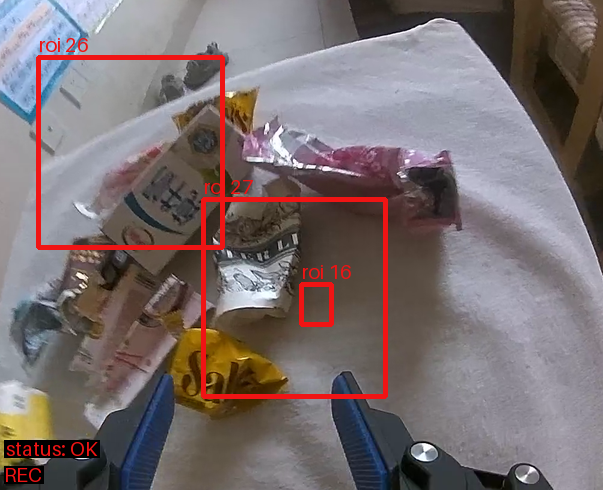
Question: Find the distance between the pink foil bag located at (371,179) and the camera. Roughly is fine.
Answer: 0.20 m

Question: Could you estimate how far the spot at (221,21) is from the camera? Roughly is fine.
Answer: 1.38 m

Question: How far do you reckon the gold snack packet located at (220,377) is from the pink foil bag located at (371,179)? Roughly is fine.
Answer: 0.13 m

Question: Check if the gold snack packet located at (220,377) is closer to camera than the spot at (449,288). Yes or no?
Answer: Yes

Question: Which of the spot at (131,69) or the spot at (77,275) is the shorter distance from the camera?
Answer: The spot at (77,275)

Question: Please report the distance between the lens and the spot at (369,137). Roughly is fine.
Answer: 0.26 m

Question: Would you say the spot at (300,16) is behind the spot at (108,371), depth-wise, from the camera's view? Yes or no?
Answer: Yes

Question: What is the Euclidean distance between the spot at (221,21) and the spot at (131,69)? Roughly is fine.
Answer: 0.56 m

